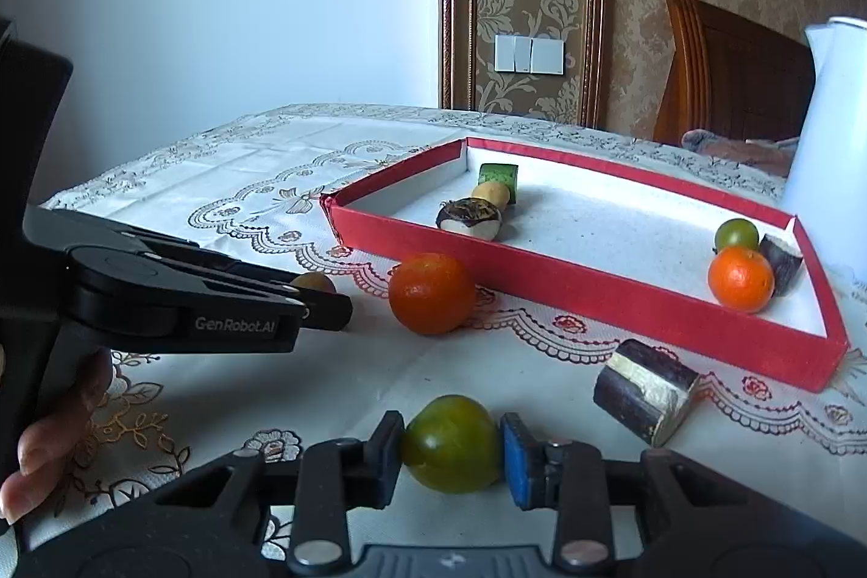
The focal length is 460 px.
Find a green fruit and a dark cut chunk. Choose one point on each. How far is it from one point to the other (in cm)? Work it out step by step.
Green fruit: at (451, 443), depth ~ 12.2 cm
Dark cut chunk: at (645, 399), depth ~ 15.5 cm
Gap in the image plane ~ 7.2 cm
Depth gap = 15.5 - 12.2 = 3.3 cm
Straight-line distance = sqrt(gap in the image plane**2 + depth gap**2) = sqrt(7.2**2 + 3.3**2) = 7.9 cm
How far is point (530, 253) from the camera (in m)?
0.225
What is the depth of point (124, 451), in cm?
14.8
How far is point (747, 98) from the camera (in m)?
1.026
